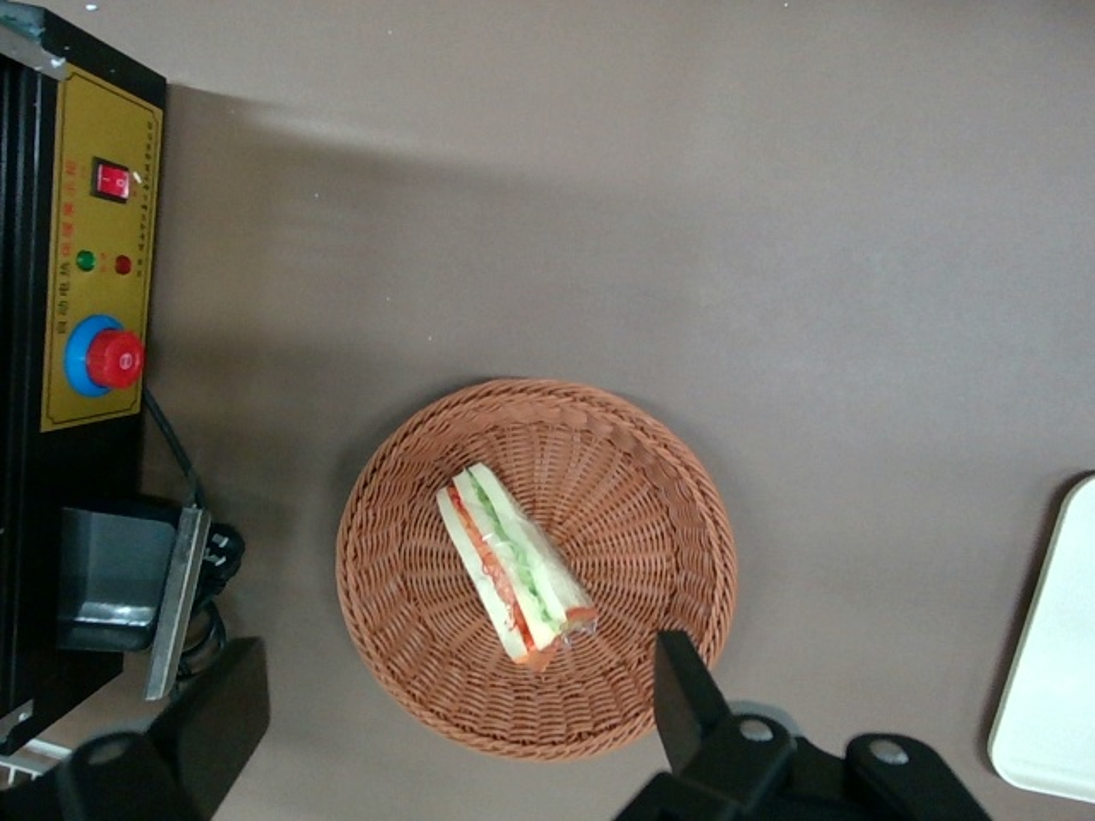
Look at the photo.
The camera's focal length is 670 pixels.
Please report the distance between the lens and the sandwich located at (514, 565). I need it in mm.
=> It's 439 mm away.
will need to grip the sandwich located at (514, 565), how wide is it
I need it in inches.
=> Best guess: 2.3 in.
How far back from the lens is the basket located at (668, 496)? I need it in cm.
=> Approximately 50.4 cm.
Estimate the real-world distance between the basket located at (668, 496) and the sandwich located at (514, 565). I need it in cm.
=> Just about 13.6 cm.
